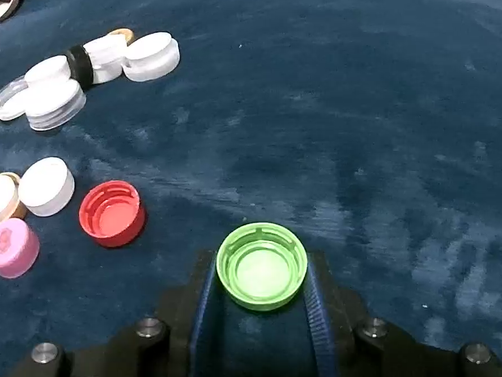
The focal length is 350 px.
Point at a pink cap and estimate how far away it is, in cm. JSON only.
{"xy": [11, 246], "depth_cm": 13.2}
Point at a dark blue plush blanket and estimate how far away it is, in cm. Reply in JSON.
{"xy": [431, 102], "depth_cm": 19.3}
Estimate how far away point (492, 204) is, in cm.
14.3
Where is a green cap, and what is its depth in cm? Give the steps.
Location: (262, 266)
Opposite edges: (230, 233), (294, 297)
Span in the image = √((294 − 230)² + (297 − 233)²) = 91 px
Real span ≈ 3.2 cm
Distance = focal length × real span ÷ span in the image = 350 × 3.2 ÷ 91 = 12.3 cm
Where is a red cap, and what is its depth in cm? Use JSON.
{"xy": [112, 212], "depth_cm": 14.9}
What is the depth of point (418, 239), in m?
0.137
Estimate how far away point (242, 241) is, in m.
0.124
